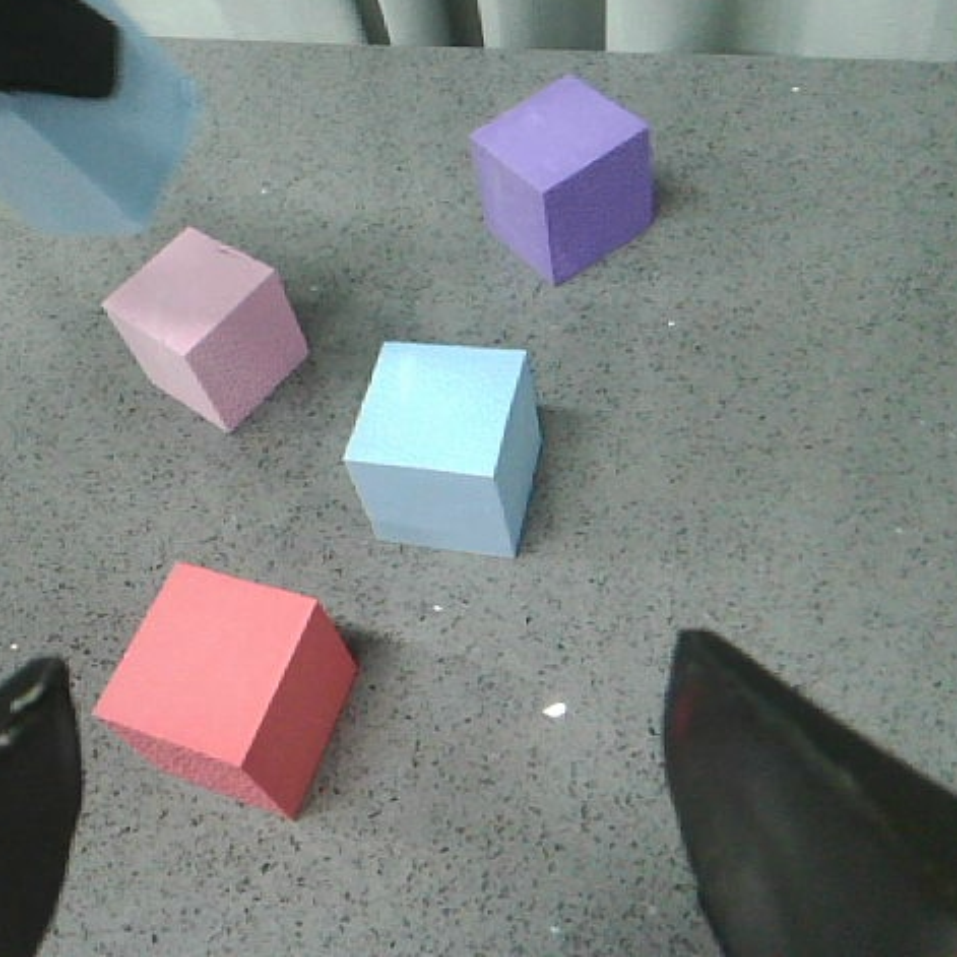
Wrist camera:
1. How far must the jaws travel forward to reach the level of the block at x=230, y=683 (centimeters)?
That'd be 18.7 centimeters.
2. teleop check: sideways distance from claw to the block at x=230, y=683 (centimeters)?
Roughly 4.8 centimeters to the left for the block at x=230, y=683.
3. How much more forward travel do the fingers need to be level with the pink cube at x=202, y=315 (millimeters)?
Approximately 339 millimeters.
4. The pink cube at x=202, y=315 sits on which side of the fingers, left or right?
The pink cube at x=202, y=315? left.
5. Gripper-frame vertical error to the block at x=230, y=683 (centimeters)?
In the gripper's frame, the vertical correction needed to align with the block at x=230, y=683 is 12.1 centimeters down.
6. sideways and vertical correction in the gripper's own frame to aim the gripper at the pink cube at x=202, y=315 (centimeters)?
The sideways and vertical offset from the gripper's axis to the pink cube at x=202, y=315 is 7.7 centimeters to the left and 3.1 centimeters down.
